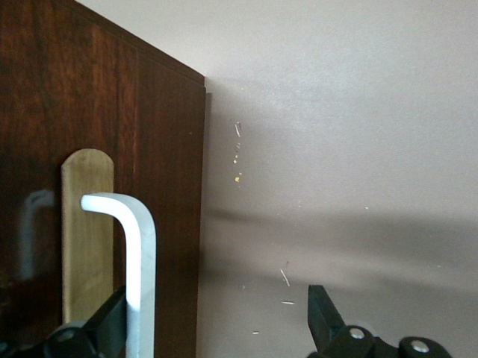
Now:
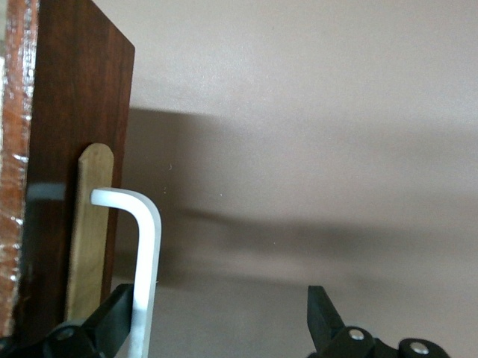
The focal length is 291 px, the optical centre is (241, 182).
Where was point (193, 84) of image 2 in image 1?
[332, 83]
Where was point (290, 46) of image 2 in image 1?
[465, 16]
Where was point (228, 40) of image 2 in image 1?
[374, 25]
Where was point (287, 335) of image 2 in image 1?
out of view
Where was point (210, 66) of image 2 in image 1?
[353, 59]
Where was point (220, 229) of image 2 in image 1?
[370, 248]
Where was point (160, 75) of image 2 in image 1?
[293, 77]
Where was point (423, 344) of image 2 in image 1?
on the gripper
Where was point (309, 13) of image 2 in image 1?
out of view
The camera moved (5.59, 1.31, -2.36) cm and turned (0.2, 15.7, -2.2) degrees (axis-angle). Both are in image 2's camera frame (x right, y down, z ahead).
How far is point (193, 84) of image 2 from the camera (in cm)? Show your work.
In image 1: (332, 83)
Lens distortion: small
Without the rotation = (332, 83) rotated by (-0.2, -15.7, 2.2) degrees = (253, 91)
Parallax in x = 253 - 193 = 60 px
Pixels from centre = 253 - 241 = 12 px
Depth = (focal length × move right - pixels from centre × move ahead) / parallax = (291 × 5.59 - 12 × (-2.36)) / 60 = (1626.69 - (-28.32)) / 60 = 1655.01 / 60 = 27.6 cm
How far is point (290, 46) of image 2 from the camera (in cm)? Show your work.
In image 1: (465, 16)
Lens distortion: small
Without the rotation = (465, 16) rotated by (-0.2, -15.7, 2.2) degrees = (363, 48)
Parallax in x = 363 - 290 = 73 px
Pixels from centre = 363 - 241 = 122 px
Depth = (focal length × move right - pixels from centre × move ahead) / parallax = (291 × 5.59 - 122 × (-2.36)) / 73 = (1626.69 - (-287.92)) / 73 = 1914.61 / 73 = 26.2 cm
